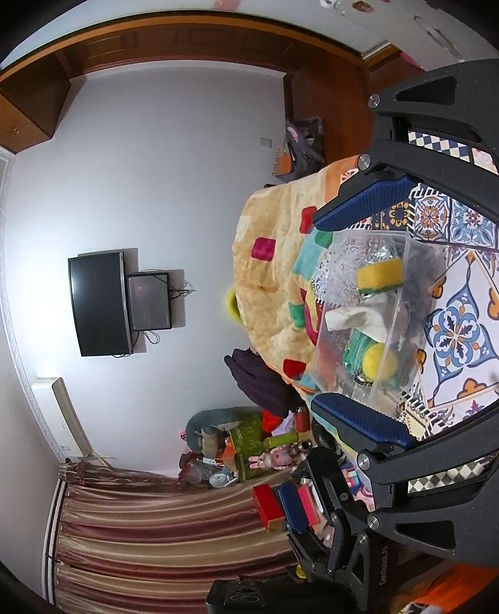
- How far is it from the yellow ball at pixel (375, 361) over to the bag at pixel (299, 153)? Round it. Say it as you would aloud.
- One hundred forty-four centimetres
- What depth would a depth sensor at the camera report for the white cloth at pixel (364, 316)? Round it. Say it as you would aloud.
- Twenty-six centimetres
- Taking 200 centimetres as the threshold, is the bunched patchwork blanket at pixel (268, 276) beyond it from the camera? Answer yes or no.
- No
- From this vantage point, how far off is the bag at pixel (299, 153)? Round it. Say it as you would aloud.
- One hundred twenty-two centimetres
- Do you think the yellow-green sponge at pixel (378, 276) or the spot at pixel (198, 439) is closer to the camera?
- The yellow-green sponge at pixel (378, 276)
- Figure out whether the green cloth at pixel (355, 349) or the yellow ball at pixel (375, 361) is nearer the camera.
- The yellow ball
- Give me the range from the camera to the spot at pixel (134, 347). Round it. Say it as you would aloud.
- One hundred sixty-one centimetres
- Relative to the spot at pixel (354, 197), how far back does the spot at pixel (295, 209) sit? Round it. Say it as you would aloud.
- Sixty-six centimetres
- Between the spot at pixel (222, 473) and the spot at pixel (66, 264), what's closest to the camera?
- The spot at pixel (66, 264)
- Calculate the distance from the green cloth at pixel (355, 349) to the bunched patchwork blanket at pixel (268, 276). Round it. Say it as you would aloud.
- Fifty-seven centimetres
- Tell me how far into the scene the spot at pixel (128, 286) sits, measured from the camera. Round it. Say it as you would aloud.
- One hundred forty-four centimetres
